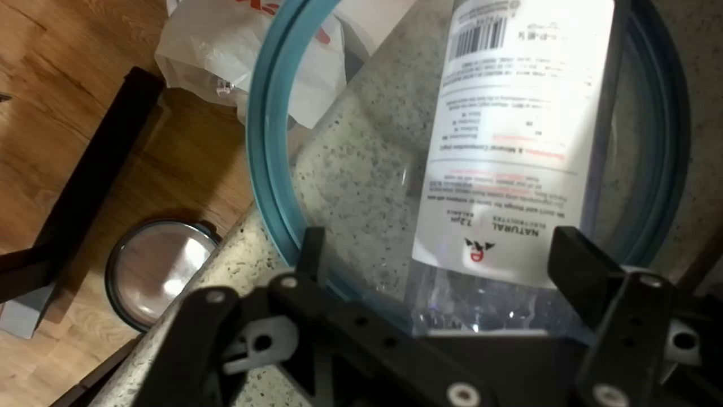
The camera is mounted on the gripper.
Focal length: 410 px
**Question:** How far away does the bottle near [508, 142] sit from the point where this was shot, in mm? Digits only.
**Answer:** 175

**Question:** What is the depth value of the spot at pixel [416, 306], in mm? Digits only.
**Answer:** 203

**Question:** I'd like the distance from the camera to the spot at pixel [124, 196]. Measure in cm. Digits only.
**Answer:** 106.6

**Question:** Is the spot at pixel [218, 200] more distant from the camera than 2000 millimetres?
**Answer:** No

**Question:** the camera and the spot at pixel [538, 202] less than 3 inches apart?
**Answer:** No

